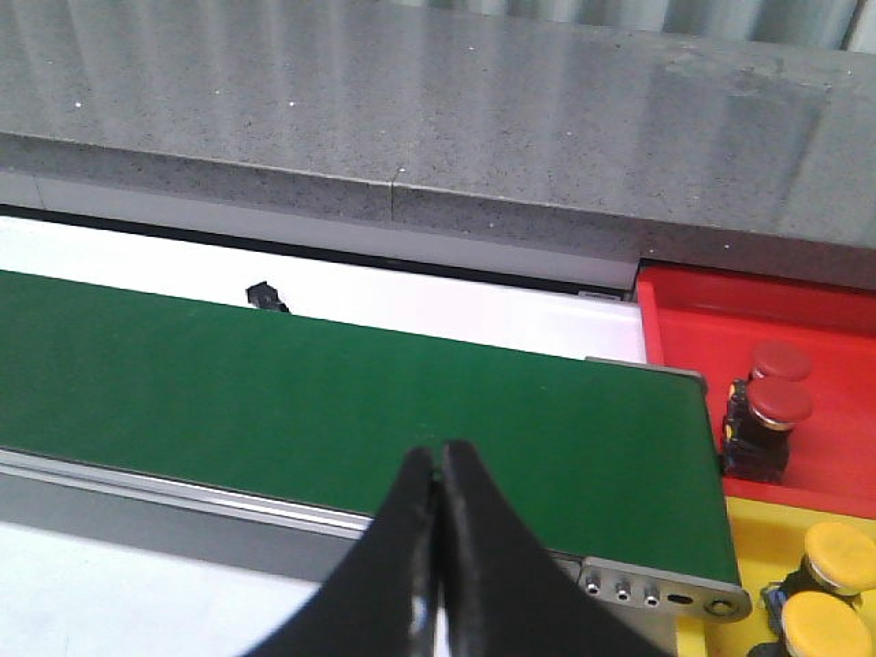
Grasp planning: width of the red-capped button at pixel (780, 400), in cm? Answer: roughly 3.7 cm
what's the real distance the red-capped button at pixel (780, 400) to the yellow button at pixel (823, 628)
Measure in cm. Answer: About 15.2 cm.
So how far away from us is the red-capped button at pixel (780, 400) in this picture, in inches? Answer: Around 16.6 in.
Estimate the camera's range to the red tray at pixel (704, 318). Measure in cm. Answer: The red tray at pixel (704, 318) sits about 60.9 cm away.
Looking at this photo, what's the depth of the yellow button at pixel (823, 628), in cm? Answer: Somewhere near 30.4 cm.
